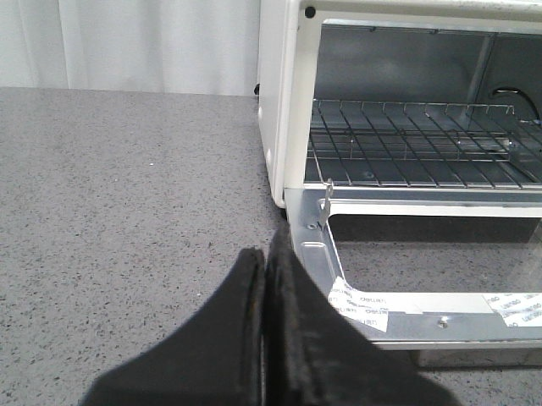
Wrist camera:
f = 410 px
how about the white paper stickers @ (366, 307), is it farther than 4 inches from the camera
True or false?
True
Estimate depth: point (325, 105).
Depth: 21.9 inches.
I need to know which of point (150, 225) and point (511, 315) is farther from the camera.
Point (150, 225) is the more distant one.
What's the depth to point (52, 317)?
The camera is 11.1 inches from point (52, 317).
